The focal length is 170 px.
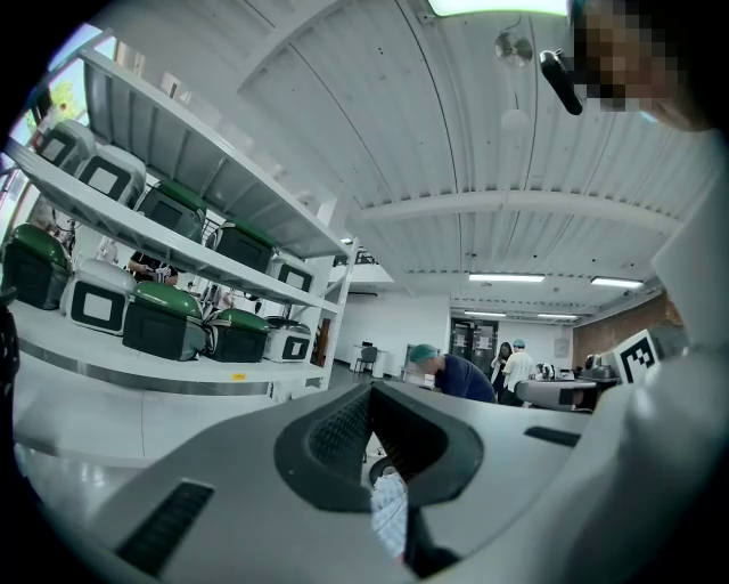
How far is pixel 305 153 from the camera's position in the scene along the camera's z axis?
137.4 cm

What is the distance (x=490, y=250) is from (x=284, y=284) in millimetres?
2935

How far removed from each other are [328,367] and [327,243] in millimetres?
848

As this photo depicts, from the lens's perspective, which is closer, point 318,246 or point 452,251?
point 318,246

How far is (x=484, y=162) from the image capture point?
1.176 m

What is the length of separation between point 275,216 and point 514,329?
6.664m

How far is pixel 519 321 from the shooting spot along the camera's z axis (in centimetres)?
447.5

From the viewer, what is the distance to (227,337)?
62.8cm

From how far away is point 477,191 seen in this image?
1.491m

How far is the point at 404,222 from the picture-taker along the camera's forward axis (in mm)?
2330

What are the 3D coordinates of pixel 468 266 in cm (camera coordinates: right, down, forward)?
(194.1, -53.4, 298.5)

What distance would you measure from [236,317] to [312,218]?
65.6 centimetres

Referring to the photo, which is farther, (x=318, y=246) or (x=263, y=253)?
(x=318, y=246)

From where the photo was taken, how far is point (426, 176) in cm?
152.7

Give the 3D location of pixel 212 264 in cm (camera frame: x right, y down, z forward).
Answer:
(-55.1, -10.8, 48.7)

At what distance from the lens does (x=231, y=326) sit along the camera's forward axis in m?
0.650

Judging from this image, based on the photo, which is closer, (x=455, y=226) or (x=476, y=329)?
(x=455, y=226)

